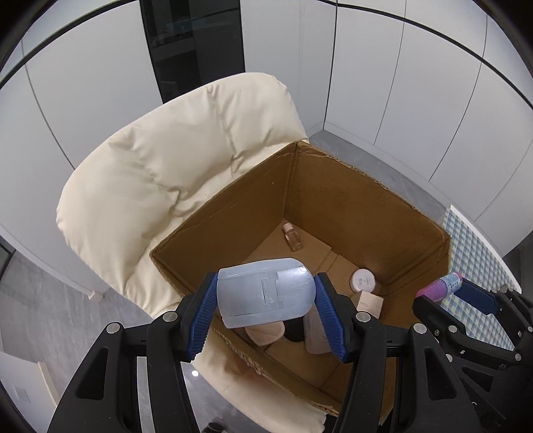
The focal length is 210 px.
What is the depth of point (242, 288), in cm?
11.5
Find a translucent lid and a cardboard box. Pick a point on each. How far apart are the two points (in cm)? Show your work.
Translucent lid: at (265, 290), depth ≈ 11.3 cm
Cardboard box: at (352, 224), depth ≈ 35.3 cm
Difference across the image ≈ 16.4 cm
Depth difference = 35.3 - 11.3 = 24.0 cm
Distance = √(difference across the image² + depth difference²) = √(16.4² + 24.0²) = 29.1 cm
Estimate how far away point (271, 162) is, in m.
0.297
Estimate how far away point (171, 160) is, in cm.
30.0
